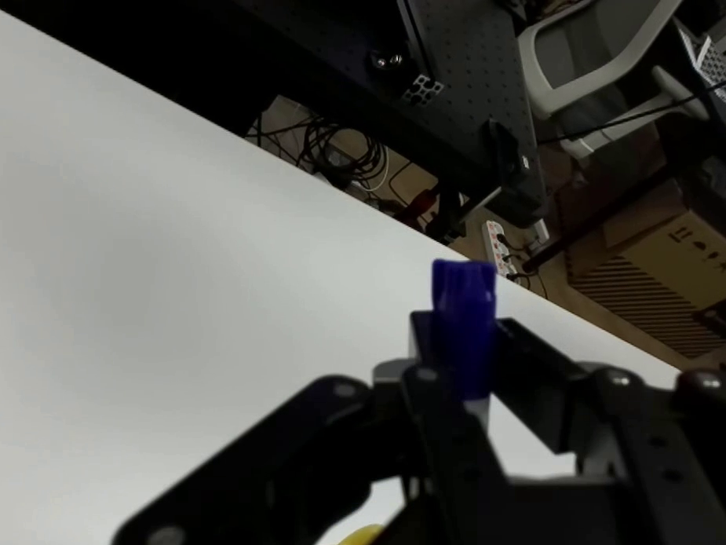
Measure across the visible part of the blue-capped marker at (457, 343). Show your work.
Actual size: about 1.7 cm
Opposite edges: (435, 343), (492, 345)
Size in pixels = sqrt((492 - 435)^2 + (345 - 343)^2) = 57 px
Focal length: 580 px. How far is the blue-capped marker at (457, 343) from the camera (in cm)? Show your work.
Distance from the camera = focal length * actual size / size in pixels = 580 * 1.7 / 57 = 17.3 cm
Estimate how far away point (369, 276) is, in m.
0.474
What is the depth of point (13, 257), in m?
0.313
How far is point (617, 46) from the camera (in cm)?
168.3
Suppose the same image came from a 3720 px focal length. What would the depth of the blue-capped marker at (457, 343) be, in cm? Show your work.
Distance from the camera = focal length * actual size / size in pixels = 3720 * 1.7 / 57 = 110.9 cm
